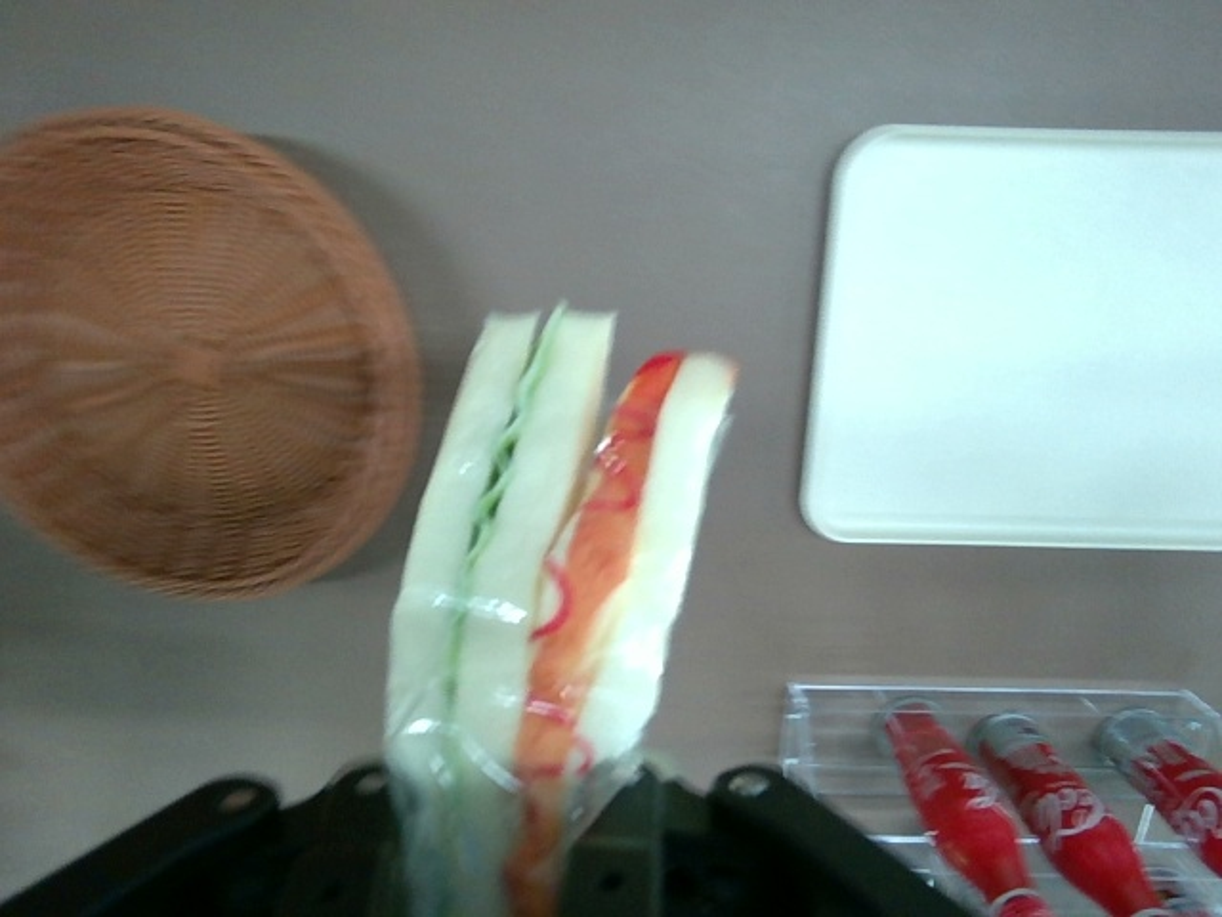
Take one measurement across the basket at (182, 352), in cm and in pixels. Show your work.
Actual size ≈ 28.9 cm
Opposite edges: (210, 123), (210, 595)
Size in pixels = 595 - 123 = 472 px
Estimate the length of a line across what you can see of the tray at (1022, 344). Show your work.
Actual size ≈ 27.0 cm
Opposite edges: (1009, 545), (1018, 130)
Size in pixels = √((1018 - 1009)² + (545 - 130)²) = 415 px
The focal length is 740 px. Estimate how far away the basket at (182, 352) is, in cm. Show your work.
Depth = focal length · actual size / size in pixels = 740 · 28.9 / 472 = 45.3 cm
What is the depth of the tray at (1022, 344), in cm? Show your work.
Depth = focal length · actual size / size in pixels = 740 · 27.0 / 415 = 48.1 cm
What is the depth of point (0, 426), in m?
0.465
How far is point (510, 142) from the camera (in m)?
0.450
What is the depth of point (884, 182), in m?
0.451
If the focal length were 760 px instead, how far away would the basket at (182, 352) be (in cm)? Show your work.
Depth = focal length · actual size / size in pixels = 760 · 28.9 / 472 = 46.5 cm
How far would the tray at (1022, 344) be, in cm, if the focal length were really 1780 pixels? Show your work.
Depth = focal length · actual size / size in pixels = 1780 · 27.0 / 415 = 115.8 cm
